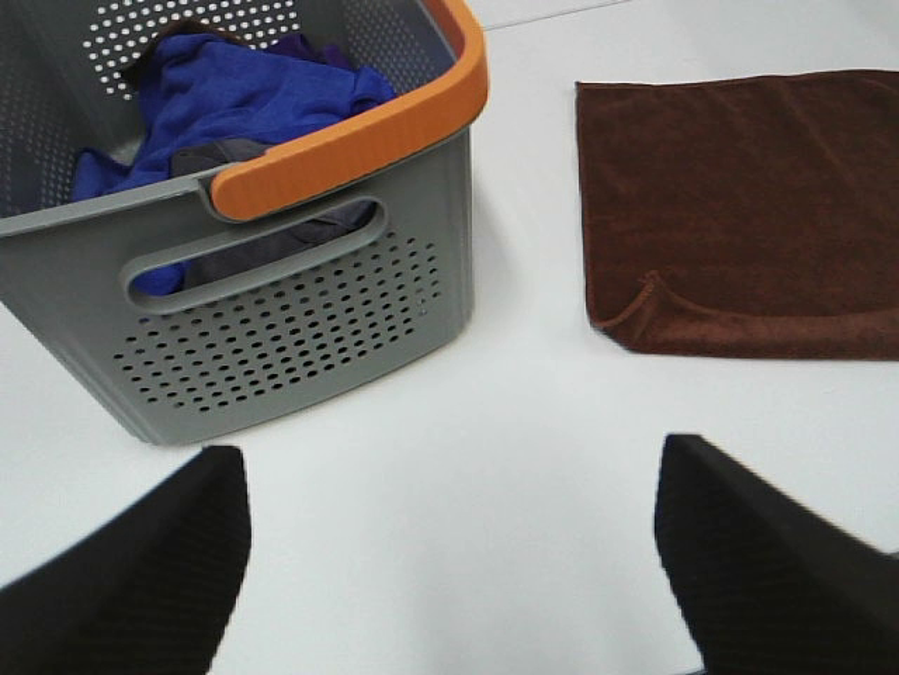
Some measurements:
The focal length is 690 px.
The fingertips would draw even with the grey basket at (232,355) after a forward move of 229 mm.
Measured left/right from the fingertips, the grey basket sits 108 mm to the left.
